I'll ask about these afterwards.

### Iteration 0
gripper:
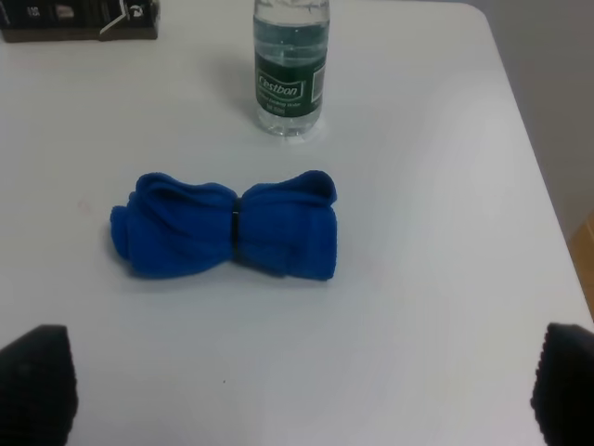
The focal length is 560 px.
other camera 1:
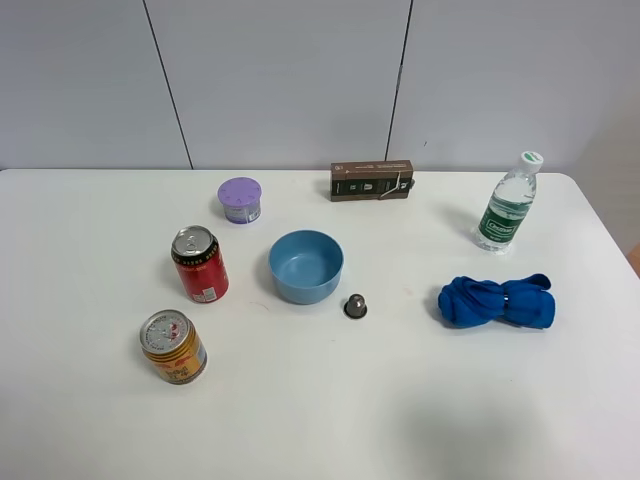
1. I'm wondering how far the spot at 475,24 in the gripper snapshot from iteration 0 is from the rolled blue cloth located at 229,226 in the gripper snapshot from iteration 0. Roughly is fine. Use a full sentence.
Measured in 3D, the distance from the rolled blue cloth located at 229,226 in the gripper snapshot from iteration 0 to the spot at 475,24 in the gripper snapshot from iteration 0 is 0.42 m.

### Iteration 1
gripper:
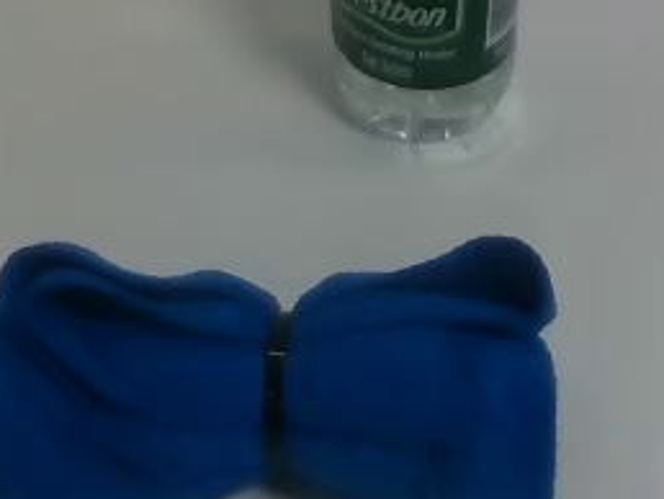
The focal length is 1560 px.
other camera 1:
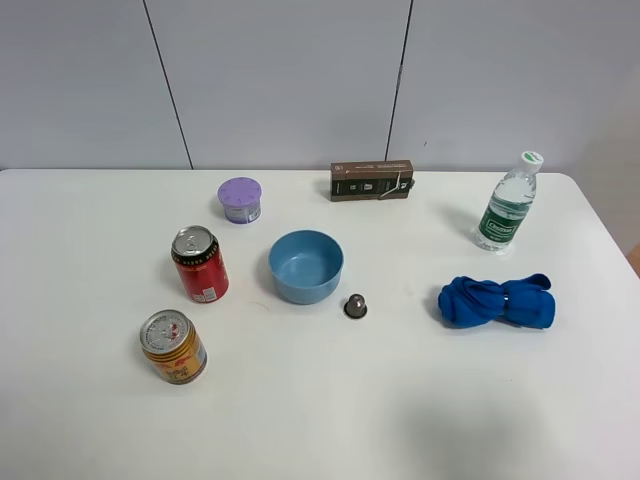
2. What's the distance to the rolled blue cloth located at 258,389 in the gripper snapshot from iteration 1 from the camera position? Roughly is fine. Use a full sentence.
The rolled blue cloth located at 258,389 in the gripper snapshot from iteration 1 has a depth from the camera of 0.40 m.
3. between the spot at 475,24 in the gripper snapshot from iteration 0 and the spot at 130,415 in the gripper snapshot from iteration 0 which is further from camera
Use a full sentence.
From the camera's viewpoint, the farther of the spot at 475,24 in the gripper snapshot from iteration 0 and the spot at 130,415 in the gripper snapshot from iteration 0 is the spot at 475,24 in the gripper snapshot from iteration 0.
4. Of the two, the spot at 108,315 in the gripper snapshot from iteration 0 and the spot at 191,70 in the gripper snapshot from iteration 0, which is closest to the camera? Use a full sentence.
Out of the spot at 108,315 in the gripper snapshot from iteration 0 and the spot at 191,70 in the gripper snapshot from iteration 0, closest to the camera is the spot at 108,315 in the gripper snapshot from iteration 0.
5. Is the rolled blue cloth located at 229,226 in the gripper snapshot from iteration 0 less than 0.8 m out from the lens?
Yes.
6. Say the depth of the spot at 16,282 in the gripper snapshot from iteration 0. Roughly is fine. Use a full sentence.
The camera is separated from the spot at 16,282 in the gripper snapshot from iteration 0 by 0.41 m.
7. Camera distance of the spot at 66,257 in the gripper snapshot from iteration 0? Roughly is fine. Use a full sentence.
The spot at 66,257 in the gripper snapshot from iteration 0 lies at roughly 0.43 m from the camera.
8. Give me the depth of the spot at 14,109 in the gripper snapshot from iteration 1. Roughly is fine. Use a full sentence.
The estimated depth of the spot at 14,109 in the gripper snapshot from iteration 1 from the camera is 0.53 m.
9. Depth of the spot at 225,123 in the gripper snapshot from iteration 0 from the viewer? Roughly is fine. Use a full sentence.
The spot at 225,123 in the gripper snapshot from iteration 0 has a depth from the camera of 0.53 m.
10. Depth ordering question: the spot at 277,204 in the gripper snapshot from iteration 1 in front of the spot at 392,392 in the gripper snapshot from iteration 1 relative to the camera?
No.
